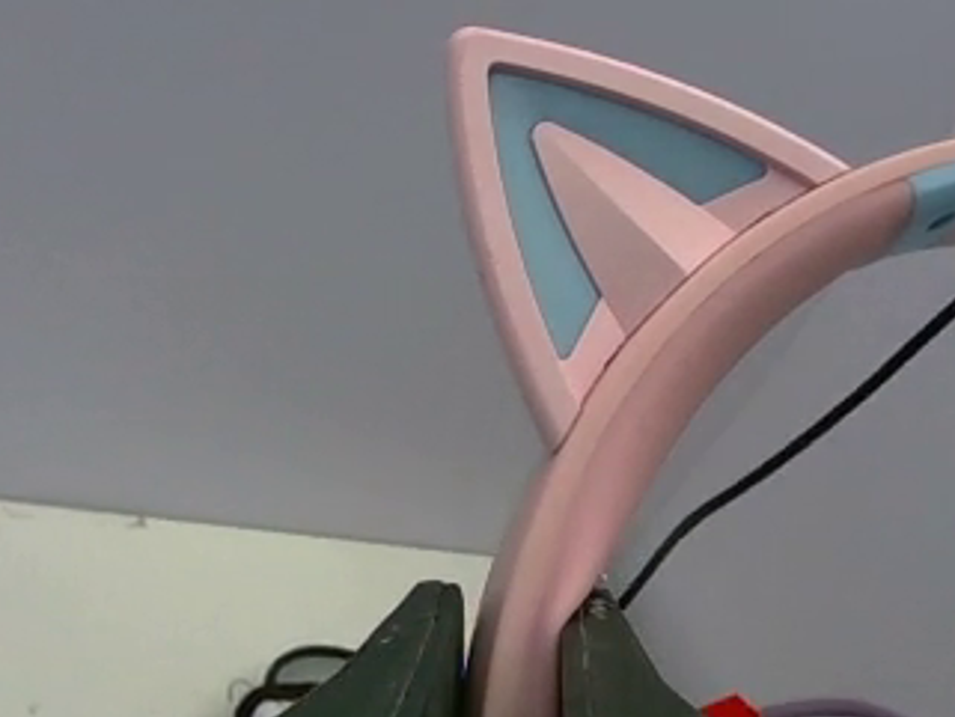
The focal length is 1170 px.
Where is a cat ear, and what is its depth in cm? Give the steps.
Location: (611, 171)
Endpoints: (452, 49), (676, 283)
Apparent size = √((676 - 452)² + (283 - 49)²) = 324 px
Physical size ≈ 3.9 cm
Distance from the camera = focal length · physical size / apparent size = 1170 · 3.9 / 324 = 14.1 cm
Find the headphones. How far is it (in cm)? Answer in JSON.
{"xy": [650, 227], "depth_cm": 14.2}
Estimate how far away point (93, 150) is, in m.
0.665
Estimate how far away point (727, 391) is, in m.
1.092
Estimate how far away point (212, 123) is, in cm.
68.4
